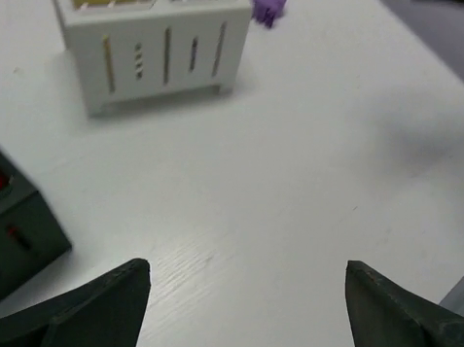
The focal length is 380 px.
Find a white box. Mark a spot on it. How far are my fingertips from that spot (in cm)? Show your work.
Where the fingertips would meet: at (245, 268), depth ≈ 14.9 cm
White box: at (140, 42), depth ≈ 38.5 cm
Forward = object depth - fingertip depth = 38.5 - 14.9 = 23.6 cm
Right of the fingertips ≈ -11.5 cm
Down from the fingertips ≈ -20.3 cm
Distance = √(forward² + right² + down²) = √(23.6² + (-11.5)² + (-20.3)²) = 33.2 cm
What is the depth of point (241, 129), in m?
0.499
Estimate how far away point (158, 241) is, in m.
0.415
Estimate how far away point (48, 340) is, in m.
0.080
